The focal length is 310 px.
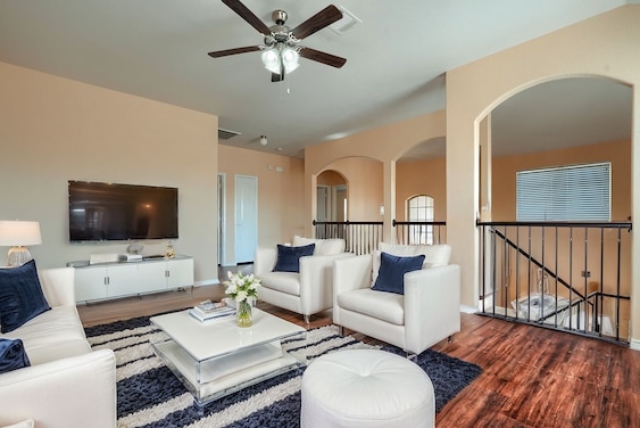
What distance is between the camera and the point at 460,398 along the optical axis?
1.79 metres

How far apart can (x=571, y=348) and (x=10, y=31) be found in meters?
5.55

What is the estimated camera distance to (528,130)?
5480 mm

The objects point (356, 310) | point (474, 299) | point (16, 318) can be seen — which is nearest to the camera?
point (16, 318)

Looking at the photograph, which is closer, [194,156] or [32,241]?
[32,241]

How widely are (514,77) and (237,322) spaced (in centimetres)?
339

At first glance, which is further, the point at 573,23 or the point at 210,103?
the point at 210,103

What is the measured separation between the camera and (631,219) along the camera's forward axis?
257cm

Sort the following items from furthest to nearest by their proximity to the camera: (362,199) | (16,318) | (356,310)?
(362,199) > (356,310) > (16,318)

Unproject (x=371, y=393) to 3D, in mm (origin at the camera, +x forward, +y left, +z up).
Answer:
(1187, -198, -697)

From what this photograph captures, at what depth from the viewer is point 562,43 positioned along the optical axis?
2.87m

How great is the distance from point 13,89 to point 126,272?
7.77 feet

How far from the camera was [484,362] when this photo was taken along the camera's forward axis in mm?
2254

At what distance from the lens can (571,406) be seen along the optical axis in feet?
5.67

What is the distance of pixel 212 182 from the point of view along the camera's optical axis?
5021mm

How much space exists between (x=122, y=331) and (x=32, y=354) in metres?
1.33

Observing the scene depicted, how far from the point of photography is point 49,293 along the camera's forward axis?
2.33 meters

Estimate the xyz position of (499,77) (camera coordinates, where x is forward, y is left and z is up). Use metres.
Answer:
(3.23, -1.81, 1.36)

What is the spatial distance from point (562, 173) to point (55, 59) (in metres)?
8.58

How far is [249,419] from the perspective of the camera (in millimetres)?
1574

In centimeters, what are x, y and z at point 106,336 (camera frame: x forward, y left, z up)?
(264, 187, -107)

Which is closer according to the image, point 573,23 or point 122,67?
point 573,23

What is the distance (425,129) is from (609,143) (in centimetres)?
398
